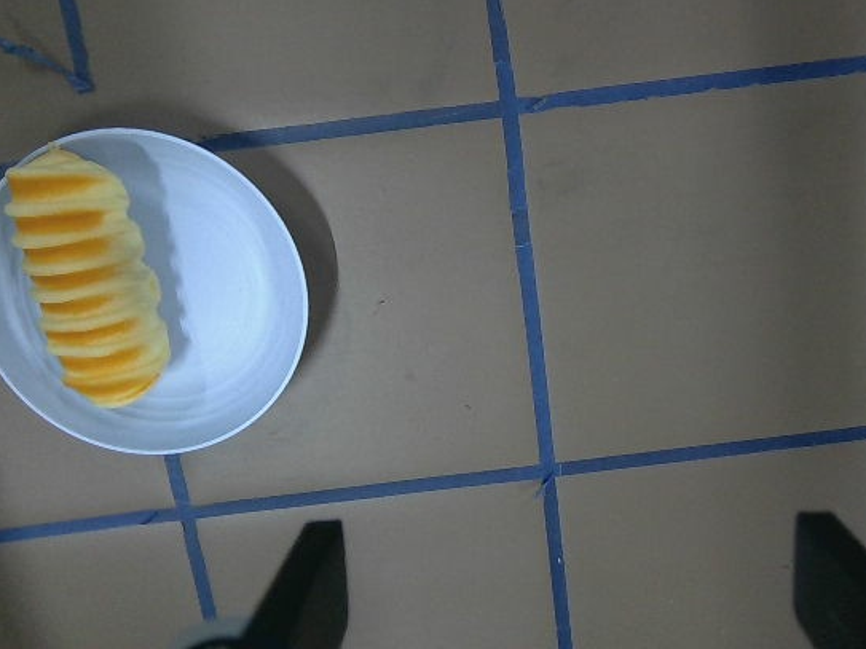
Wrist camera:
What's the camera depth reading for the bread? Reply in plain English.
407 millimeters, roughly.
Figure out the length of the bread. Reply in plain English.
152 millimeters end to end.
